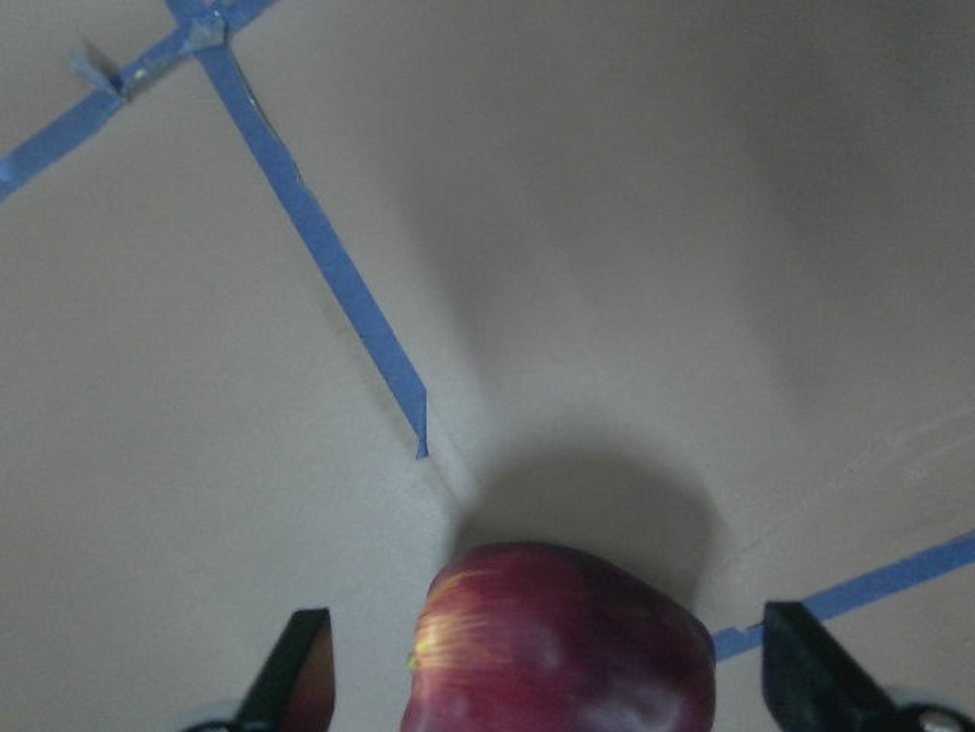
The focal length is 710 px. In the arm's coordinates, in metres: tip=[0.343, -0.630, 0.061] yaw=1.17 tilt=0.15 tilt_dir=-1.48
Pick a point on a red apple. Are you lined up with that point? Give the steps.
Red apple: pixel (540, 639)
Going straight down, the gripper lands at: (550, 551)
Error right in the image ≈ -0.001 m
Error up in the image ≈ -0.009 m
Image right, in the arm's axes = (cos(yaw), sin(yaw)) = (cos(1.17), sin(1.17)) = (0.390, 0.921)
Image up, in the arm's axes = (-sin(yaw), cos(yaw)) = (-0.921, 0.390)
Move = error right · image right + error up · image up = -0.001 · (0.390, 0.921) + (-0.009) · (-0.921, 0.390) = (0.008, -0.004) m
Target = tip + move = (0.343, -0.630) + (0.008, -0.004) = (0.351, -0.634) m
Distance to move = √(0.008² + (-0.004)²) = 0.009 m
Lined up (within 0.02 m)? 0.009 < 0.02, so yes
